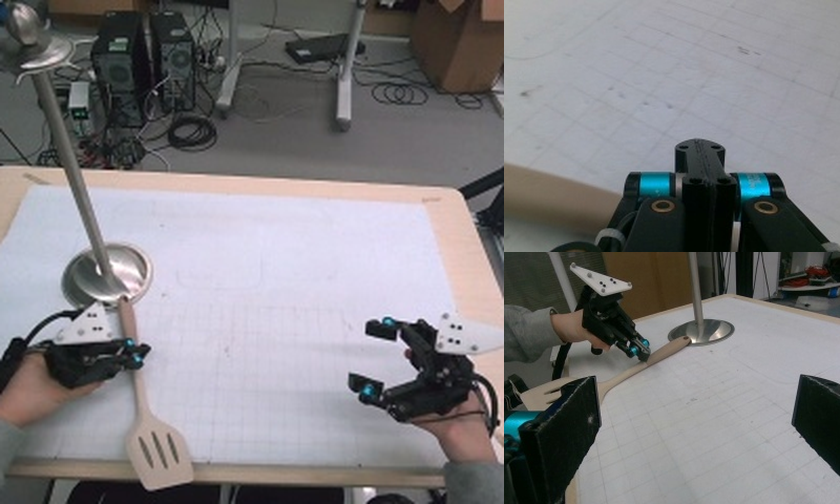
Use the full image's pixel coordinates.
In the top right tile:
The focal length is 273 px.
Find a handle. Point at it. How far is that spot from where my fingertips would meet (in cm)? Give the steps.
Where the fingertips would meet: pixel (693, 168), depth ≈ 11.4 cm
Handle: pixel (518, 190), depth ≈ 11.2 cm
Forward = object depth - fingertip depth = 11.2 - 11.4 = -0.2 cm
Right of the fingertips ≈ -7.3 cm
Down from the fingertips ≈ 0.9 cm
Distance = √(forward² + right² + down²) = √((-0.2)² + (-7.3)² + 0.9²) = 7.4 cm
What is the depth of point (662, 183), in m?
0.078
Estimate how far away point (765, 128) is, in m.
0.153
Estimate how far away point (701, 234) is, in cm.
7.4
